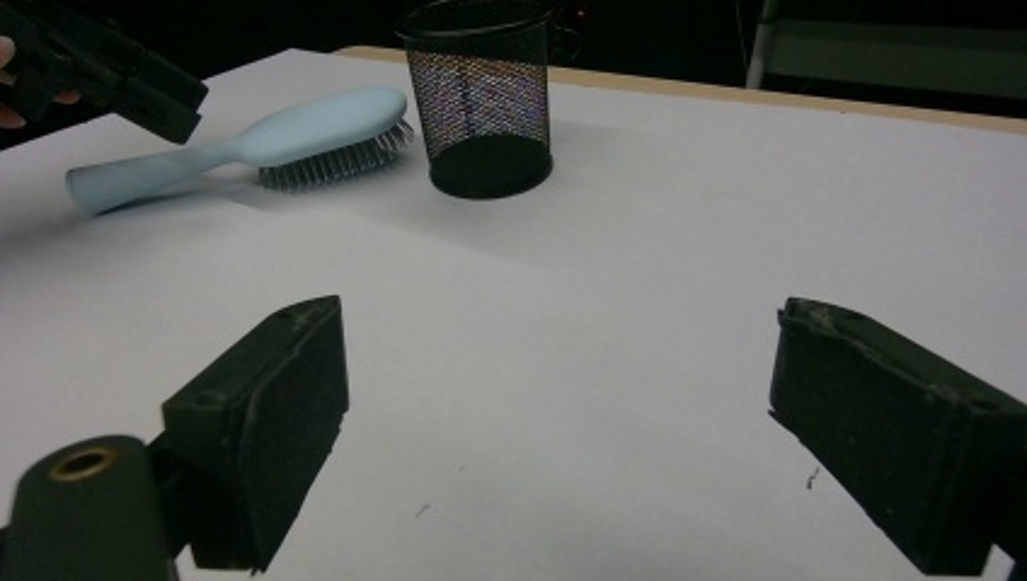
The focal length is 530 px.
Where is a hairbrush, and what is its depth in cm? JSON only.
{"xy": [337, 136], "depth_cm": 33.3}
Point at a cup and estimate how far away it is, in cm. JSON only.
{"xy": [475, 42], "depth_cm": 26.6}
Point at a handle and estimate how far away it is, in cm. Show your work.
Location: (112, 185)
Opposite edges: (70, 194), (211, 168)
Apparent size = √((211 − 70)² + (194 − 168)²) = 143 px
True size ≈ 8.9 cm
Distance from the camera = focal length × true size / apparent size = 530 × 8.9 / 143 = 33.0 cm
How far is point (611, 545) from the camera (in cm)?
16.2
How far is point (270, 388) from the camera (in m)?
0.07
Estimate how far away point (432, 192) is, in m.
0.34
